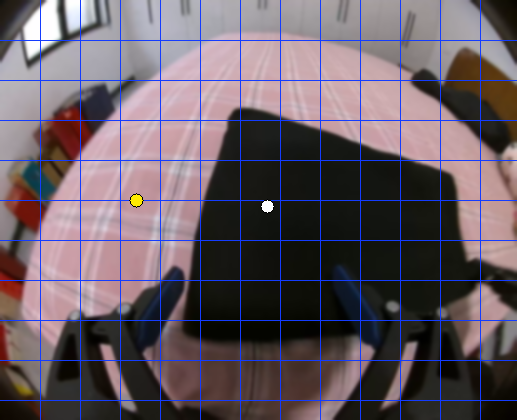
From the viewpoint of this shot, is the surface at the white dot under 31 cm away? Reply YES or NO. YES
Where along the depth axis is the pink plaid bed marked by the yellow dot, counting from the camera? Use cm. Around 19.0 cm.
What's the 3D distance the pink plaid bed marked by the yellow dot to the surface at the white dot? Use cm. 14.5 cm or so.
